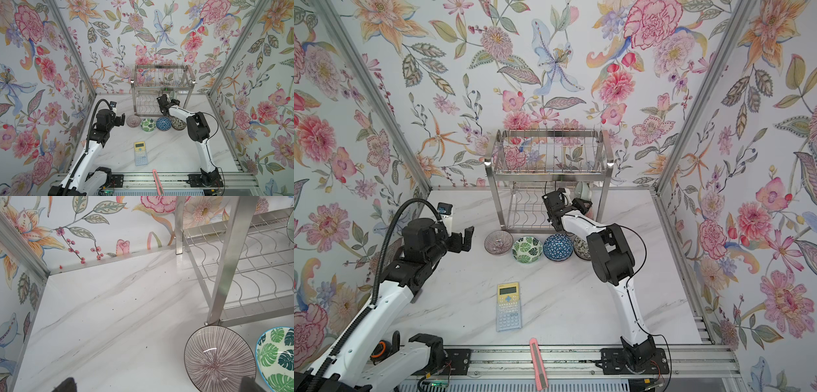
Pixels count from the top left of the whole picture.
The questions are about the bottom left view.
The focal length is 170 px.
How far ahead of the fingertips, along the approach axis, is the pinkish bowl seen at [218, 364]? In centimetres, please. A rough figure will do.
16 centimetres.
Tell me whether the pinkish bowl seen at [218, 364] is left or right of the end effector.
Right.
